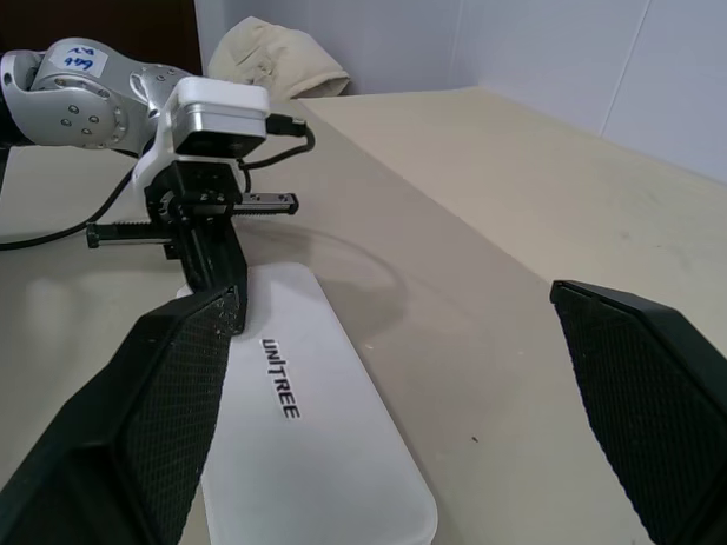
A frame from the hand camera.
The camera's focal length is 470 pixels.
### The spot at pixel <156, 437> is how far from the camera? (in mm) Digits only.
63

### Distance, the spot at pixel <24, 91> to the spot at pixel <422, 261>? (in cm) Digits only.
29.7

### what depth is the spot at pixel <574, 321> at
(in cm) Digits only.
9.4

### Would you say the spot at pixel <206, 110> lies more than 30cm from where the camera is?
no

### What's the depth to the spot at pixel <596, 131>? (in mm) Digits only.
678

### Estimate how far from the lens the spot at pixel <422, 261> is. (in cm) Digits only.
38.8

